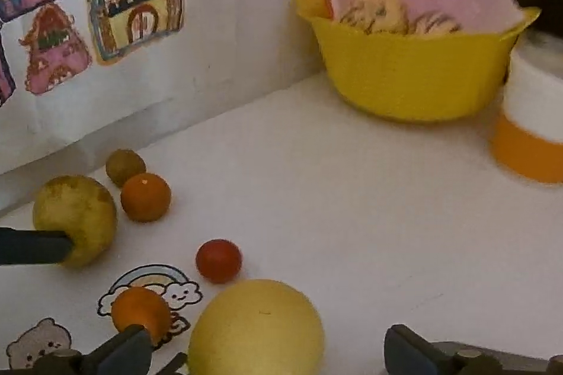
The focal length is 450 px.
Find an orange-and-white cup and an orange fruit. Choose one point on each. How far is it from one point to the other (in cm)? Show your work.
Orange-and-white cup: at (551, 106), depth ~ 26.4 cm
Orange fruit: at (146, 195), depth ~ 27.6 cm
Offset in the image plane ~ 29.0 cm
Depth offset = 27.6 - 26.4 = 1.2 cm
Straight-line distance = sqrt(offset in the image plane**2 + depth offset**2) = sqrt(29.0**2 + 1.2**2) = 29.0 cm
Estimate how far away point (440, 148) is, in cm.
34.7
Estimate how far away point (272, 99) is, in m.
0.419
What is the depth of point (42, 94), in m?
0.263
